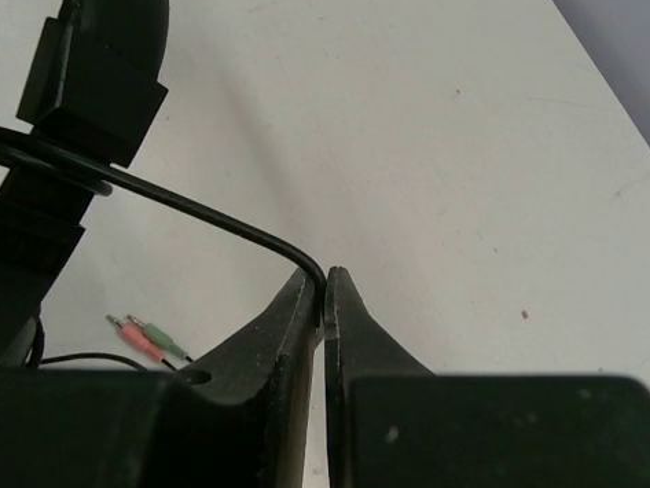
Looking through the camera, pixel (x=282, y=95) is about 17.6 inches away.
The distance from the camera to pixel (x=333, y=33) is 18.9 inches.
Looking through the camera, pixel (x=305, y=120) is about 17.4 inches away.
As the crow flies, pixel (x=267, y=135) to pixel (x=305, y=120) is 1.4 inches.
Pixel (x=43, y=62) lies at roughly 4.7 inches from the camera.
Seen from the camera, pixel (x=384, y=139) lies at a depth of 17.7 inches.
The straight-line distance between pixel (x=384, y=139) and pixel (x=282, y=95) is 3.6 inches.
